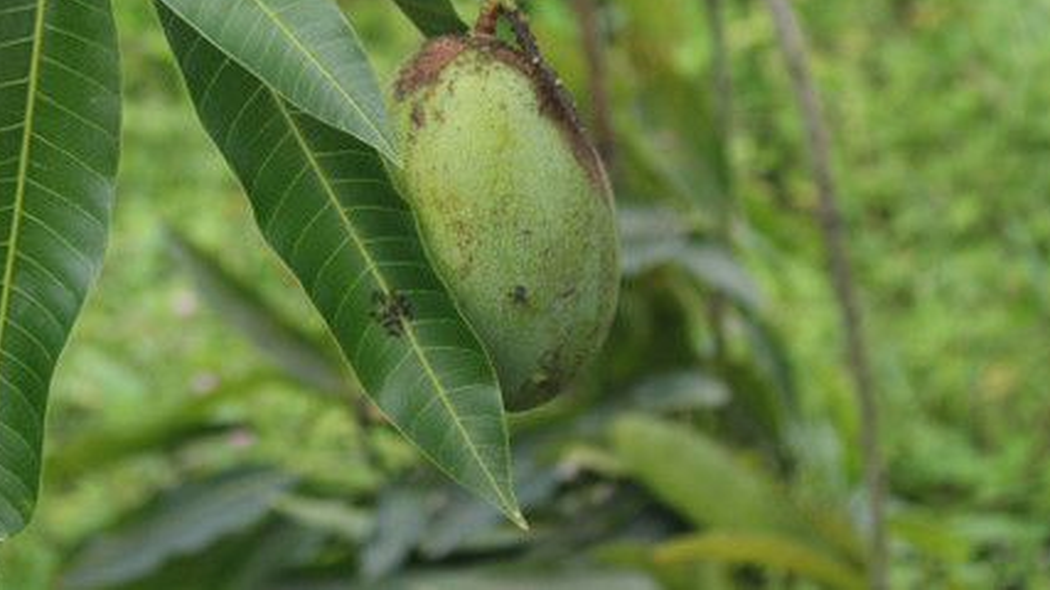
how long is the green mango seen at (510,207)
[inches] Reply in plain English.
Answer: My estimate is 3.9 in.
